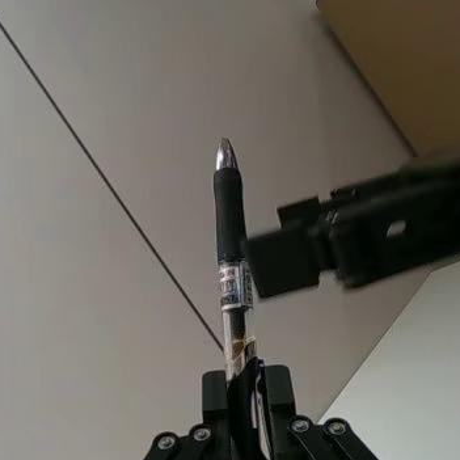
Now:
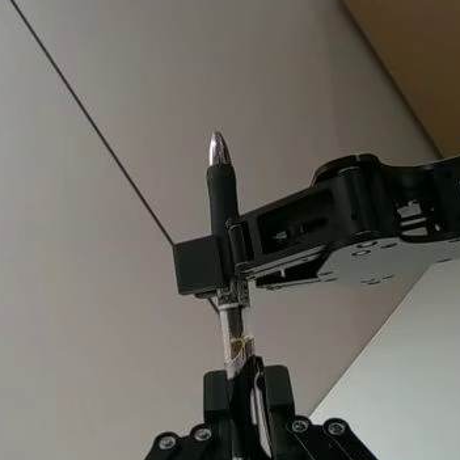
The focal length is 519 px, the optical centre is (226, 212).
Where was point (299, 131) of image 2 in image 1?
[292, 154]
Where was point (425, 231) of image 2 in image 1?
moved
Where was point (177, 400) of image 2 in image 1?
[181, 418]
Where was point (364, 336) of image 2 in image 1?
[363, 351]
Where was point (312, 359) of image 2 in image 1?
[312, 375]
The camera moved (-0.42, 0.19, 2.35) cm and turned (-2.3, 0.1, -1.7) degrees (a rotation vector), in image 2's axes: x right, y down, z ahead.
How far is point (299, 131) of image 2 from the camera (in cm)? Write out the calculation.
Match in image 1: (292, 154)
Lens distortion: small
With the camera's turn undone = (292, 154) rotated by (2.3, -0.1, 1.7) degrees = (293, 135)
Parallax in x = 293 - 299 = -6 px, too small to triangulate
Estimated depth ≈ 75.2 cm
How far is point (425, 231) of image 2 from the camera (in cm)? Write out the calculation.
Match in image 1: it moved, so can't triangulate
Estimated depth ≈ 15.8 cm
